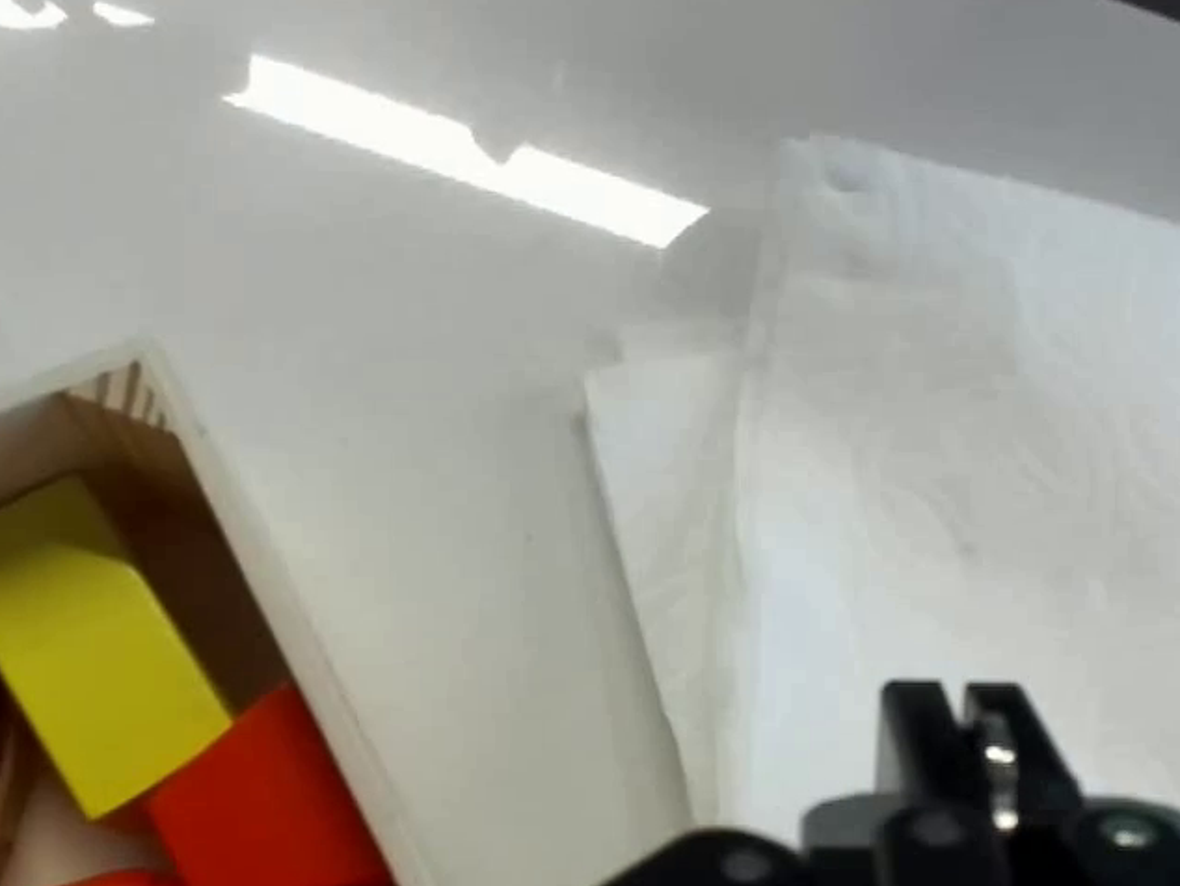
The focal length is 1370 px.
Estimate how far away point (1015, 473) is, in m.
0.30
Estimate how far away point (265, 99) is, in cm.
31.5
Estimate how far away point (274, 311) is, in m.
0.30
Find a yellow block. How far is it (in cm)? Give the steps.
Pixel: (66, 613)
Endpoints: (9, 687), (155, 597)
Size in the image = √((155 − 9)² + (687 − 597)²) = 172 px
Actual size ≈ 3.0 cm
Distance = focal length × actual size ÷ size in the image = 1370 × 3.0 ÷ 172 = 23.9 cm
